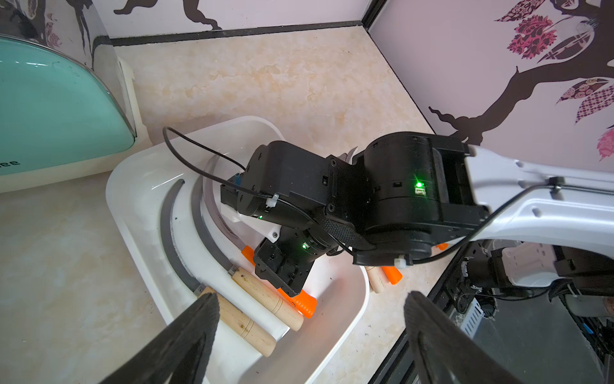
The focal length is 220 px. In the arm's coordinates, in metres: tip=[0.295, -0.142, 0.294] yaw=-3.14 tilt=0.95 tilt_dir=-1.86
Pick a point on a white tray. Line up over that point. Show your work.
White tray: pixel (141, 179)
Spot straight below the gripper: (242, 292)
Error right in the picture: about -0.155 m
Error up in the picture: about 0.132 m
Picture right, in the arm's axes = (cos(yaw), sin(yaw)) = (cos(-3.14), sin(-3.14)) = (-1.000, -0.002)
Picture up, in the arm's axes = (-sin(yaw), cos(yaw)) = (0.002, -1.000)
Move = error right * picture right + error up * picture up = -0.155 * (-1.000, -0.002) + 0.132 * (0.002, -1.000) = (0.155, -0.132) m
New position = tip + move = (0.295, -0.142) + (0.155, -0.132) = (0.450, -0.274) m
Distance to move = sqrt(0.155^2 + (-0.132)^2) = 0.204 m
Lined up to begin with (within 0.02 m)? 0.204 >= 0.02, so no
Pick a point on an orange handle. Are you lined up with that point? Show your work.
Orange handle: pixel (303, 301)
Spot straight below the gripper: (242, 292)
Error right in the picture: about 0.094 m
Error up in the picture: about -0.013 m
Picture right, in the arm's axes = (cos(yaw), sin(yaw)) = (cos(-3.14), sin(-3.14)) = (-1.000, -0.002)
Picture up, in the arm's axes = (-sin(yaw), cos(yaw)) = (0.002, -1.000)
Move = error right * picture right + error up * picture up = 0.094 * (-1.000, -0.002) + (-0.013) * (0.002, -1.000) = (-0.094, 0.013) m
New position = tip + move = (0.295, -0.142) + (-0.094, 0.013) = (0.201, -0.129) m
Distance to move = sqrt((-0.094)^2 + 0.013^2) = 0.095 m
Lined up (within 0.02 m)? 0.095 >= 0.02, so no
